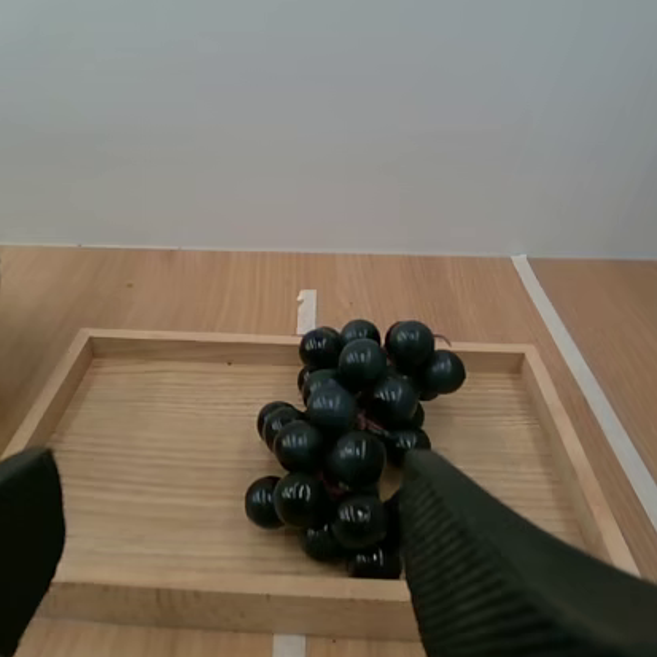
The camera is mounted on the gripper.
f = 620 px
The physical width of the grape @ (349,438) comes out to 1.9 centimeters.
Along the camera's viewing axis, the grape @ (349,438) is 23.3 centimeters out.
